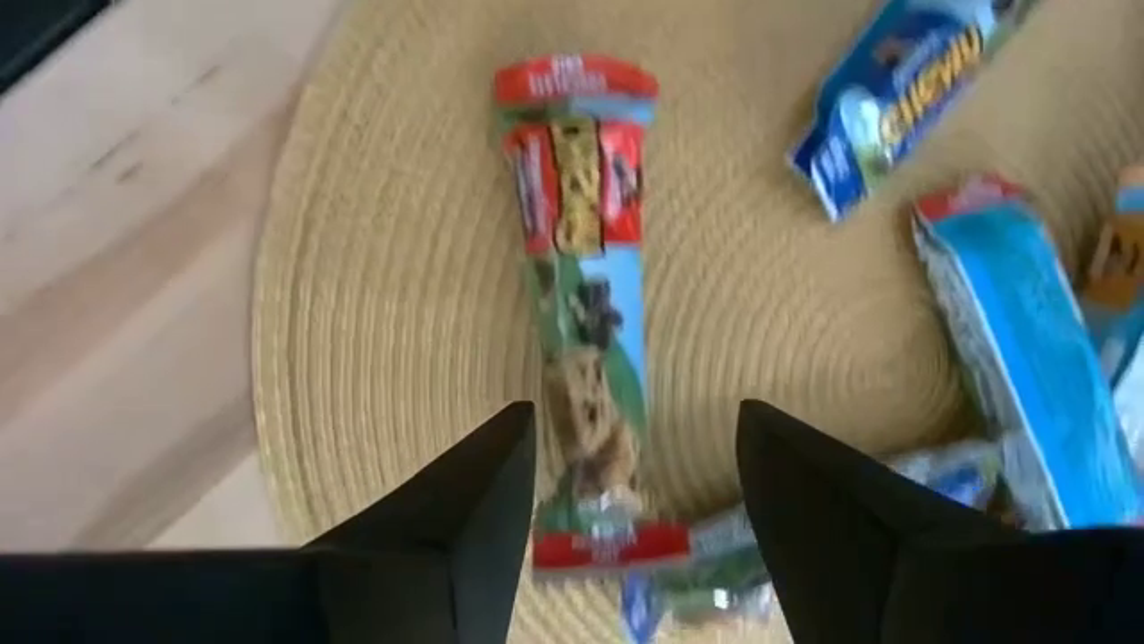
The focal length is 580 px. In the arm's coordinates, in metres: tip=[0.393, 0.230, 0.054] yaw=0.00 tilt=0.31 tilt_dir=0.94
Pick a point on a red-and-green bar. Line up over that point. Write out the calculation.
Red-and-green bar: at (581, 306)
Going straight down, the gripper lands at: (601, 385)
Error right in the picture ~ -0.004 m
Error up in the picture ~ 0.019 m
Picture right, in the arm's axes = (cos(yaw), sin(yaw)) = (cos(0.00), sin(0.00)) = (1.000, 0.000)
Picture up, in the arm's axes = (-sin(yaw), cos(yaw)) = (0.000, 1.000)
Move = error right * picture right + error up * picture up = -0.004 * (1.000, 0.000) + 0.019 * (0.000, 1.000) = (-0.004, 0.019) m
Target = tip + move = (0.393, 0.230) + (-0.004, 0.019) = (0.389, 0.249) m
Distance to move = sqrt((-0.004)**2 + 0.019**2) = 0.019 m
Lined up before the move (within 0.02 m)? 0.019 < 0.02, so yes
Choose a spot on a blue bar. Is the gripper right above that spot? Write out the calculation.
Blue bar: at (896, 99)
Going straight down, the gripper lands at: (601, 385)
Error right in the picture ~ 0.077 m
Error up in the picture ~ 0.071 m
Picture right, in the arm's axes = (cos(yaw), sin(yaw)) = (cos(0.00), sin(0.00)) = (1.000, 0.000)
Picture up, in the arm's axes = (-sin(yaw), cos(yaw)) = (0.000, 1.000)
Move = error right * picture right + error up * picture up = 0.077 * (1.000, 0.000) + 0.071 * (0.000, 1.000) = (0.077, 0.071) m
Target = tip + move = (0.393, 0.230) + (0.077, 0.071) = (0.470, 0.301) m
Distance to move = sqrt(0.077**2 + 0.071**2) = 0.105 m
Lined up (within 0.02 m)? 0.105 >= 0.02, so no
